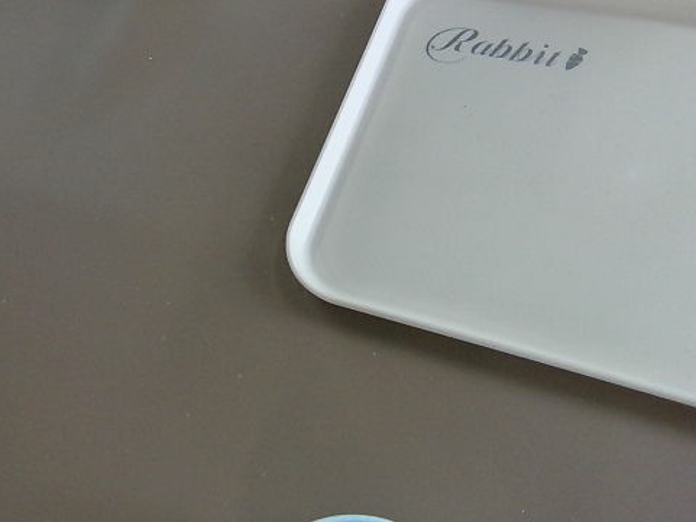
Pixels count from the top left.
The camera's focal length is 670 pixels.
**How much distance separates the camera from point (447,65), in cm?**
37.4 centimetres

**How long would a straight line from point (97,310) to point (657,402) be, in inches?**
10.5 inches

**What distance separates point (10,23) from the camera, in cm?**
44.4 centimetres

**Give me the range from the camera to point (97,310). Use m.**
0.343 metres

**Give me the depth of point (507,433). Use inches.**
11.4 inches

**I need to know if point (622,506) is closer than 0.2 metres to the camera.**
no

